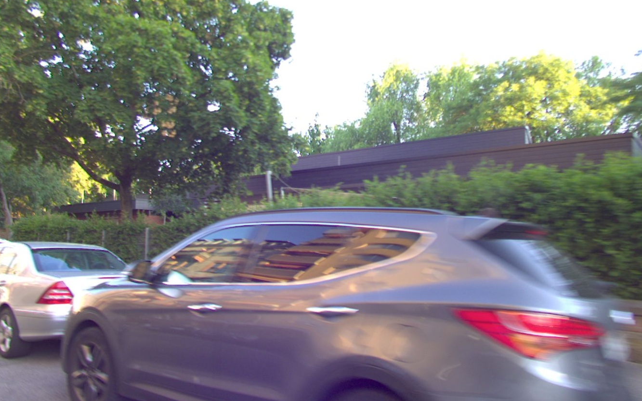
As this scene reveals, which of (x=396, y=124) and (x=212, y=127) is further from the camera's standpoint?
(x=396, y=124)

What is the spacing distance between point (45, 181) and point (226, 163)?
17500mm

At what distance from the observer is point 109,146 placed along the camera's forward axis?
1281 centimetres

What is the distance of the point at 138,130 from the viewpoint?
13480mm

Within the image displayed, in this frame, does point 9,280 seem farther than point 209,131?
No

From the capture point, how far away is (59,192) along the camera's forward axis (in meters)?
33.4

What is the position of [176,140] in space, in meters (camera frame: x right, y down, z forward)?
(-4.02, -1.63, 13.23)

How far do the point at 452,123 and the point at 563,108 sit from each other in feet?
25.9

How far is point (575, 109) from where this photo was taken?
33072 millimetres

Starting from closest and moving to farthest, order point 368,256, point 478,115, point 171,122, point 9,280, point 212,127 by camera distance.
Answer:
point 368,256 < point 9,280 < point 212,127 < point 171,122 < point 478,115

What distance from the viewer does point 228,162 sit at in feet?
48.1

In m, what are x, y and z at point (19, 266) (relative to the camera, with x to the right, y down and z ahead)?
(-3.82, 0.82, 5.88)

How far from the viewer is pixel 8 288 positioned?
5.73 m

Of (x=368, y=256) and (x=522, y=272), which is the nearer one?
(x=522, y=272)

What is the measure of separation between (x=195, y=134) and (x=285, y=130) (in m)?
2.45

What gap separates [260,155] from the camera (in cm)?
1392

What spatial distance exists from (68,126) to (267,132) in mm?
8031

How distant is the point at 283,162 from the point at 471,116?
25900mm

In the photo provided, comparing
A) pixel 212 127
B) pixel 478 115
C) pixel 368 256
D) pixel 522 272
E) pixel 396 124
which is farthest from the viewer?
pixel 396 124

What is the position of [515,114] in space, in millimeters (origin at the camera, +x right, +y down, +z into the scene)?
(12883, -5574, 32953)

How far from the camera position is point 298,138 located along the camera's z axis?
12699 millimetres

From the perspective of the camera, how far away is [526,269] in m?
2.26

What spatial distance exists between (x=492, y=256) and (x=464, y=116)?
34.5 metres
